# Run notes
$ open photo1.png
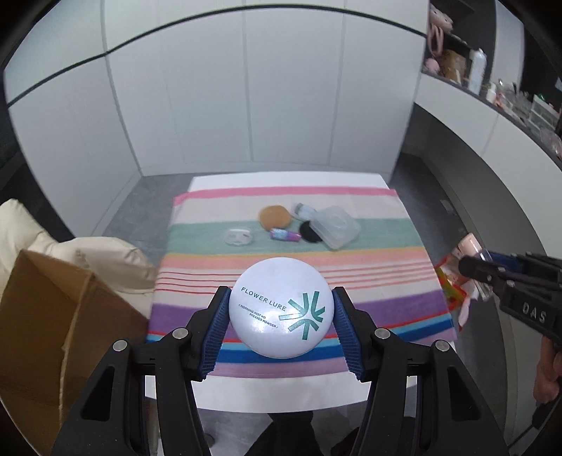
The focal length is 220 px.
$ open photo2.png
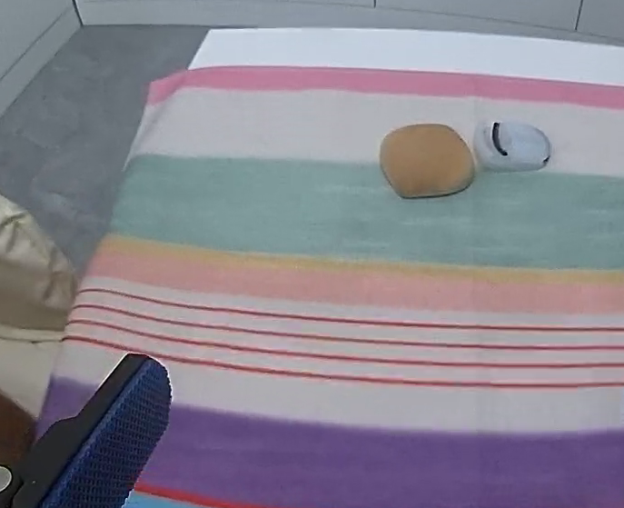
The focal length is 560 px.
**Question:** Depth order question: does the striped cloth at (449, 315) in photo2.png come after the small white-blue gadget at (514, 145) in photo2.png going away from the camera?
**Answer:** No.

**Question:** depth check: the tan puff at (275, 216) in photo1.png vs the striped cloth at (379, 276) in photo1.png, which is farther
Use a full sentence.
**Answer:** As for the tan puff at (275, 216) in photo1.png and the striped cloth at (379, 276) in photo1.png, the farther away is the tan puff.

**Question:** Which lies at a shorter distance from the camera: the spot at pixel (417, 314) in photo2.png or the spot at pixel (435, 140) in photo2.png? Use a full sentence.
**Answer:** For the spot at pixel (417, 314) in photo2.png versus the spot at pixel (435, 140) in photo2.png, closer to the camera is the spot at pixel (417, 314) in photo2.png.

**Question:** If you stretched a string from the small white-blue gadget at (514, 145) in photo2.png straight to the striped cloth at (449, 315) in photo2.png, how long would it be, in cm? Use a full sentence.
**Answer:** In the real scene, the small white-blue gadget at (514, 145) in photo2.png and the striped cloth at (449, 315) in photo2.png are separated by 14.2 cm, point to point.

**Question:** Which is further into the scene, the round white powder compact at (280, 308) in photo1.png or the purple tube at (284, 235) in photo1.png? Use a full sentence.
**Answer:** Between the round white powder compact at (280, 308) in photo1.png and the purple tube at (284, 235) in photo1.png, the more distant from the lens is the purple tube.

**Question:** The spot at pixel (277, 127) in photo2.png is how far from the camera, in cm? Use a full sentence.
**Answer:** Relative to the camera, the spot at pixel (277, 127) in photo2.png sits at a depth of 42.6 cm.

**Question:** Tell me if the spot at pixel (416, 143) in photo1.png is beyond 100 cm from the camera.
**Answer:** Yes.

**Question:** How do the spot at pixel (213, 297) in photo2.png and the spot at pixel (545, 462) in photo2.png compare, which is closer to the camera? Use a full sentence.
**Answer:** Between the spot at pixel (213, 297) in photo2.png and the spot at pixel (545, 462) in photo2.png, the one that comes first in depth is the spot at pixel (545, 462) in photo2.png.

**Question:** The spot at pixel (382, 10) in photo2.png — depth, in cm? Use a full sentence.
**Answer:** The scene depth at the spot at pixel (382, 10) in photo2.png is 120.4 cm.

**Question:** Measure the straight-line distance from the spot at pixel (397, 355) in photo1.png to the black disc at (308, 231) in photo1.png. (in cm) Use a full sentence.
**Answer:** The spot at pixel (397, 355) in photo1.png and the black disc at (308, 231) in photo1.png are 36.3 cm apart.

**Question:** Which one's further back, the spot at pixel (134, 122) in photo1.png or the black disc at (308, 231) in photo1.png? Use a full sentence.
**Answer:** Of the two, the spot at pixel (134, 122) in photo1.png and the black disc at (308, 231) in photo1.png, the farther is the spot at pixel (134, 122) in photo1.png.

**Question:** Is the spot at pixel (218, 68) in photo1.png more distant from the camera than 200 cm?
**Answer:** No.

